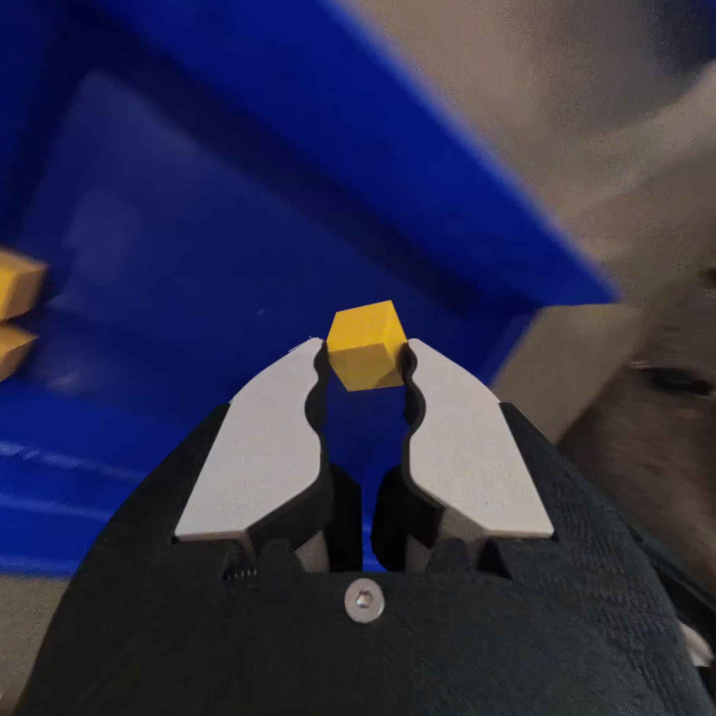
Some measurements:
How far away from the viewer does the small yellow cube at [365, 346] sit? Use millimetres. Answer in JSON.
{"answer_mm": 121}
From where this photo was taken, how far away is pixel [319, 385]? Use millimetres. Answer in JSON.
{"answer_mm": 103}
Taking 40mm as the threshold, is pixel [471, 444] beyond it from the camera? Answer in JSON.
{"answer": true}
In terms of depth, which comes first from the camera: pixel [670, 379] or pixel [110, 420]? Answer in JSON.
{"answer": "pixel [110, 420]"}
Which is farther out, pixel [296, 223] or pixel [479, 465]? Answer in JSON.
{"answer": "pixel [296, 223]"}
